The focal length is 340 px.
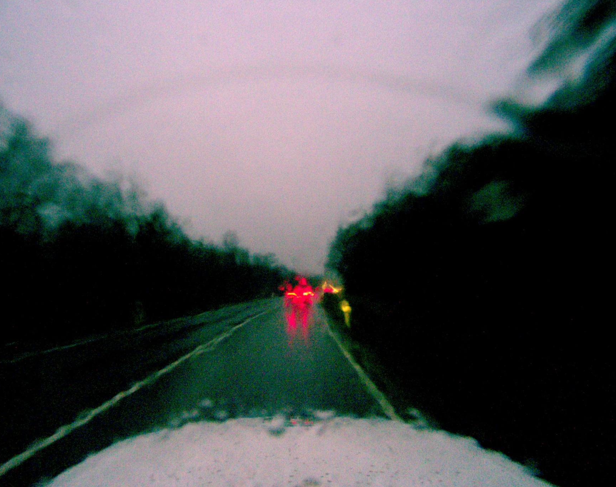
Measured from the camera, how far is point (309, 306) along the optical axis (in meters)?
29.6

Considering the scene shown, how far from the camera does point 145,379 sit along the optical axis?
543cm

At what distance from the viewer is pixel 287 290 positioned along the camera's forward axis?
29745mm

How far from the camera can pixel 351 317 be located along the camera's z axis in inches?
577

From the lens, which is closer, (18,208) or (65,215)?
(18,208)

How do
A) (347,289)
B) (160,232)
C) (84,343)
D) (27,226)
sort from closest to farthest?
1. (84,343)
2. (347,289)
3. (27,226)
4. (160,232)

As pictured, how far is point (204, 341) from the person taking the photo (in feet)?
29.8

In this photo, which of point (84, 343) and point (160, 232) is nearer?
point (84, 343)

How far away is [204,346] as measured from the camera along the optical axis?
8.76 metres

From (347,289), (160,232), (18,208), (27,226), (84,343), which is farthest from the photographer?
(160,232)

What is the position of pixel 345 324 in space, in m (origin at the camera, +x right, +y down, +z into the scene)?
(1.58, 3.37, 14.42)

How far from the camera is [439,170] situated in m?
5.08

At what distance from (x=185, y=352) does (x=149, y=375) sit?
188 centimetres

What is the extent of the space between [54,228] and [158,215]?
1083cm

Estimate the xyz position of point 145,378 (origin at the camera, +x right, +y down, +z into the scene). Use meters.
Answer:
(-2.75, 2.24, 5.48)

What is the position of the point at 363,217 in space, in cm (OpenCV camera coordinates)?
(488, -215, 3135)

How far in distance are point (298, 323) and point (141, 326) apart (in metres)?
16.6

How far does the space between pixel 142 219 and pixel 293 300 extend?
1612 centimetres

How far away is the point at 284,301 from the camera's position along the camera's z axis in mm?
29870

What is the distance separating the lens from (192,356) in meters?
7.67

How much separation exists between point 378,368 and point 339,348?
6.65 ft

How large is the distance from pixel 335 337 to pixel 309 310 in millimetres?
19413
